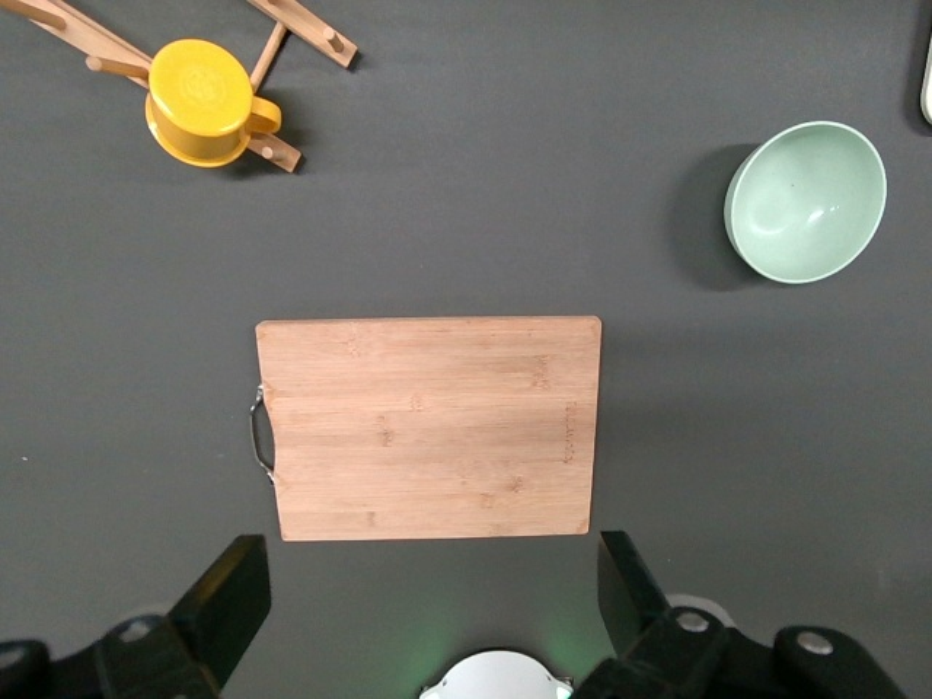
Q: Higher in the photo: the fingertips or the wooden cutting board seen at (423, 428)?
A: the wooden cutting board seen at (423, 428)
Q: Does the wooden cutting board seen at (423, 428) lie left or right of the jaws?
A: left
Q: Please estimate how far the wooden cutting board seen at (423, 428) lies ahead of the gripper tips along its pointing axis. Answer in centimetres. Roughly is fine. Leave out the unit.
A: 40
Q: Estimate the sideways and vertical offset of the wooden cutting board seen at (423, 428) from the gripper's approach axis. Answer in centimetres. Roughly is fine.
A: left by 4, down by 5
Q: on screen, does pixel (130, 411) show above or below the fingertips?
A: above
